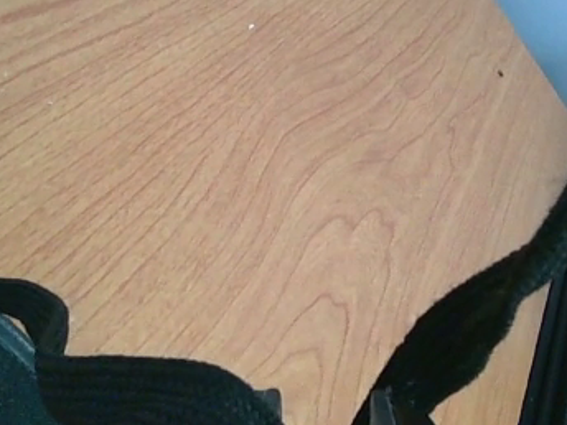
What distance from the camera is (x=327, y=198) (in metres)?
0.305

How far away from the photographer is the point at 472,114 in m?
0.426

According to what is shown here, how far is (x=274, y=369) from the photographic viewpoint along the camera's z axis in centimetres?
25.5

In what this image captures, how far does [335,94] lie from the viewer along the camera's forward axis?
33.5 cm

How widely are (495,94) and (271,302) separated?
0.279m

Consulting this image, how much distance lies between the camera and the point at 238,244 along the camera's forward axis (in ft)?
0.861

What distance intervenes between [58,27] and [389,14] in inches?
8.80

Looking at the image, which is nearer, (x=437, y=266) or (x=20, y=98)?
(x=20, y=98)

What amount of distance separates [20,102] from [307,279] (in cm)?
13.3

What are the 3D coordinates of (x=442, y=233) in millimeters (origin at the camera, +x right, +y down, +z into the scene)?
(90, 12, 359)

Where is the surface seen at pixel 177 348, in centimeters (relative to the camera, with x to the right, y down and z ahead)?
(-3.7, 4.8, 23.1)

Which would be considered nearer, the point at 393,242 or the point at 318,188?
the point at 318,188

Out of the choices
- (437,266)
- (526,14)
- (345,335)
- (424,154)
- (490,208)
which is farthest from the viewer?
(526,14)

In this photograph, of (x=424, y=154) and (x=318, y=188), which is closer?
(x=318, y=188)

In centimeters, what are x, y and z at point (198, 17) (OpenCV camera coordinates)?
(-3.8, -8.7, 28.9)

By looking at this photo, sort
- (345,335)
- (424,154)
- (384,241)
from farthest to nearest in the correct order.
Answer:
(424,154), (384,241), (345,335)

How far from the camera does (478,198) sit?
39.7 cm

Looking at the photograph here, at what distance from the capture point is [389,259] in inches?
12.69

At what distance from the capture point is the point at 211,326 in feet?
0.796

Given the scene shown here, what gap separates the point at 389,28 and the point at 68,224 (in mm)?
249

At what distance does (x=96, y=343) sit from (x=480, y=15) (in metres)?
0.395

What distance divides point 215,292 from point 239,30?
5.05 inches

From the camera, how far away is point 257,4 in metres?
0.317
